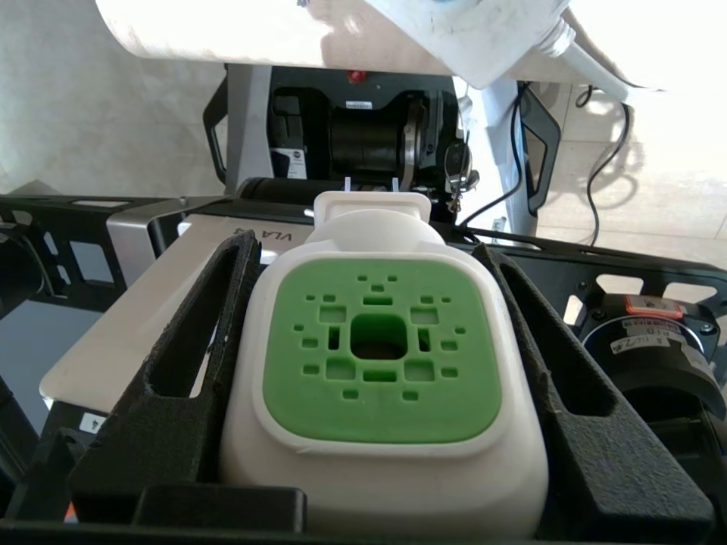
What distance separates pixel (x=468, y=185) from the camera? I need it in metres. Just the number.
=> 0.836
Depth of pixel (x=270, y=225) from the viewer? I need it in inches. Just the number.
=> 17.1
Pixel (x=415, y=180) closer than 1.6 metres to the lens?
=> yep
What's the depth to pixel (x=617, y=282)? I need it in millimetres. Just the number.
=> 411
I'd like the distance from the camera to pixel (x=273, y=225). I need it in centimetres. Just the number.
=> 43.7
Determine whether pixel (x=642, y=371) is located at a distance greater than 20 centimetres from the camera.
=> yep
